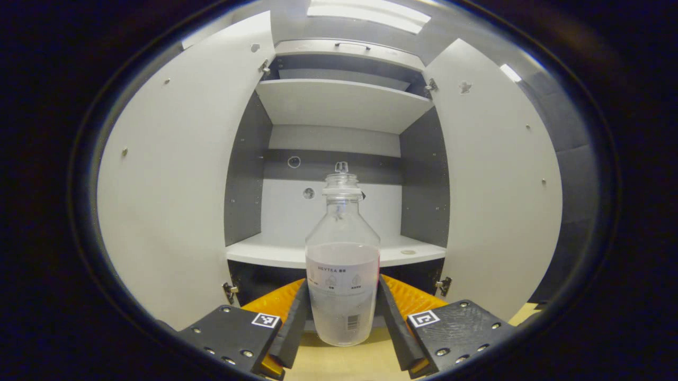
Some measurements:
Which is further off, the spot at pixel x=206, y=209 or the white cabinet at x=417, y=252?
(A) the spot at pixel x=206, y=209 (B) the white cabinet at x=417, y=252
(B)

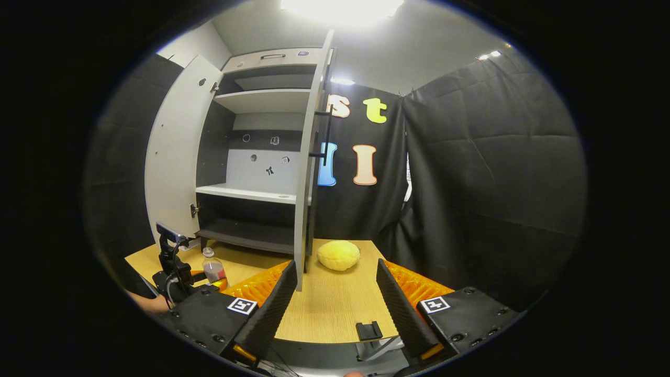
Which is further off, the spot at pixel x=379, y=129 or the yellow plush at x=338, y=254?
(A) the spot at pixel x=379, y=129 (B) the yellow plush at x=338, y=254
(A)

